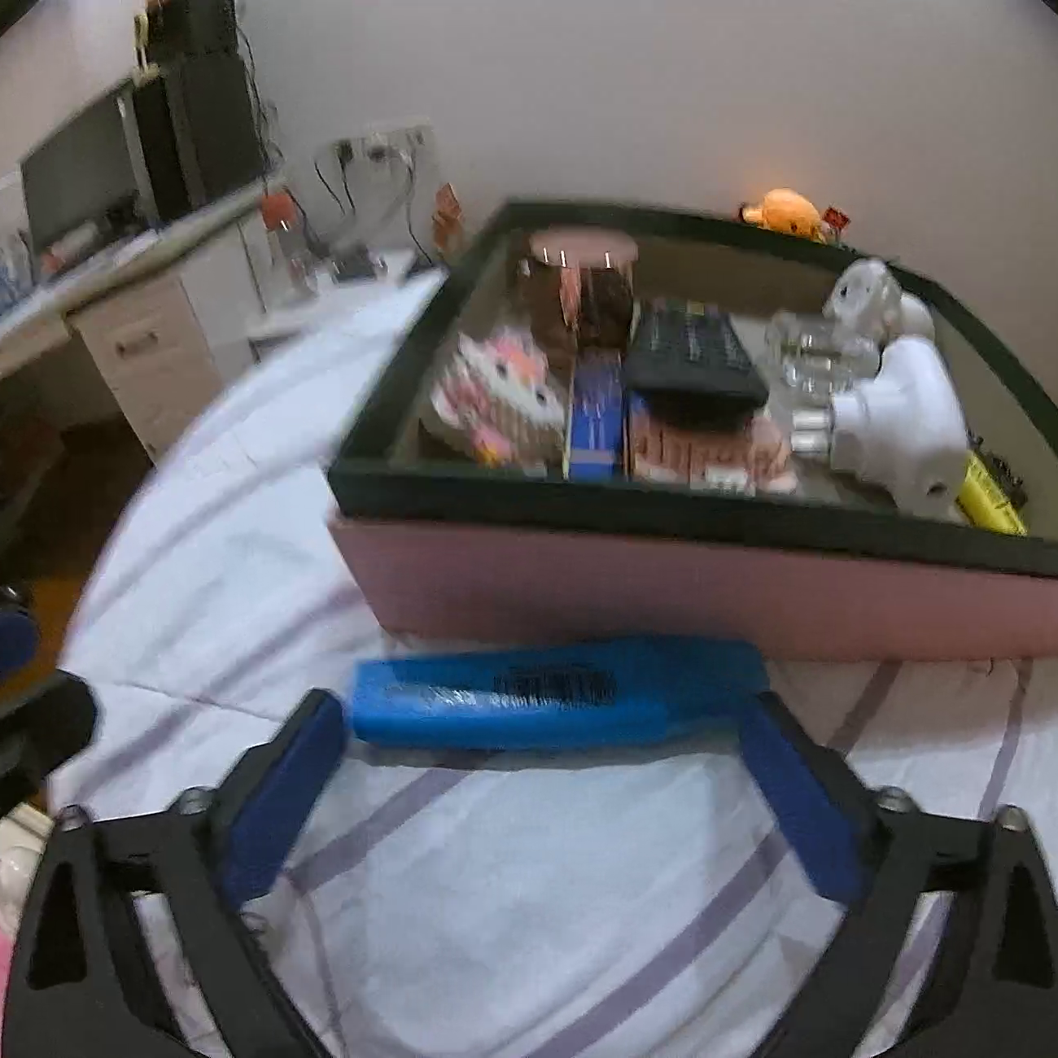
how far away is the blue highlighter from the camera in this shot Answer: 10.9cm
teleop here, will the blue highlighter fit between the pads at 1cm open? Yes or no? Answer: no
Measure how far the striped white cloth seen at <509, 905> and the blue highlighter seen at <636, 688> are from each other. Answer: 5.8cm
